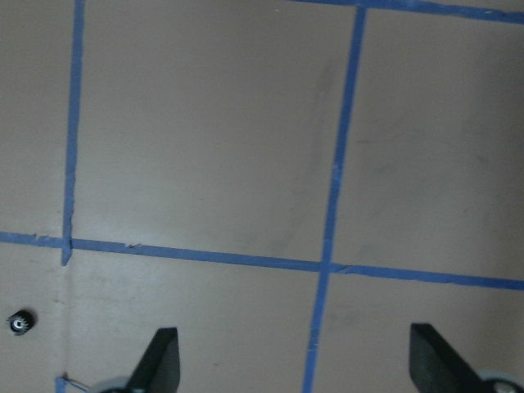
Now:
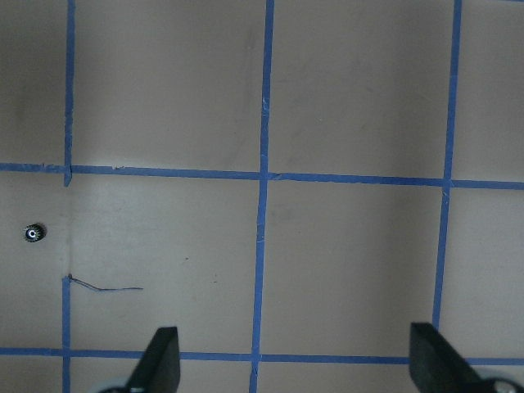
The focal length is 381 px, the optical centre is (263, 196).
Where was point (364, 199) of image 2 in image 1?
[457, 305]
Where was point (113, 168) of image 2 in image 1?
[126, 245]
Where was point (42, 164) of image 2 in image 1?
[33, 235]
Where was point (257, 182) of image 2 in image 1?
[316, 274]
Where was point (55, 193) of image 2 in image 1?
[49, 273]
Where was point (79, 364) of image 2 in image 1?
out of view
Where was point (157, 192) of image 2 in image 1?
[183, 280]
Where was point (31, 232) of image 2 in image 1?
[17, 323]
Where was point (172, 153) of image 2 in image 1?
[205, 230]
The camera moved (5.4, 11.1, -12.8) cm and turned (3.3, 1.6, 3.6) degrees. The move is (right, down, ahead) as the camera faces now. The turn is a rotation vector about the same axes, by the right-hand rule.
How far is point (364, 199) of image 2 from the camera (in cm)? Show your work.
Match in image 1: (457, 305)
Lens distortion: small
Without the rotation = (457, 305) rotated by (-3.3, -1.6, -3.6) degrees = (454, 315)
Disparity in y = 315 - 199 = 116 px
Pixels from centre = 315 - 196 = 119 px
Depth = (focal length × move down - pixels from centre × move ahead) / disparity = (381 × 11.1 - 119 × (-12.8)) / 116 = (4229.1 - (-1523.2)) / 116 = 5752.3 / 116 = 49.6 cm
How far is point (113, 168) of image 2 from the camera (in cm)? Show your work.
Match in image 1: (126, 245)
Lens distortion: small
Without the rotation = (126, 245) rotated by (-3.3, -1.6, -3.6) degrees = (117, 277)
Disparity in y = 277 - 168 = 109 px
Pixels from centre = 277 - 196 = 81 px
Depth = (focal length × move down - pixels from centre × move ahead) / disparity = (381 × 11.1 - 81 × (-12.8)) / 109 = (4229.1 - (-1036.8)) / 109 = 5265.9 / 109 = 48.3 cm
